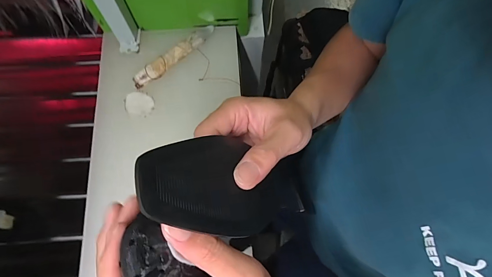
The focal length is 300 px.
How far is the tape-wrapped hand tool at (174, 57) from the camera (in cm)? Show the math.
Opposite edges: (134, 83), (214, 28)
Actual span across the line of sight: about 16.8 cm
Span in pixels = sqrt((214 - 134)^2 + (83 - 28)^2) = 97 px
Distance = focal length * actual span / span in pixels = 300 * 16.8 / 97 = 52.0 cm
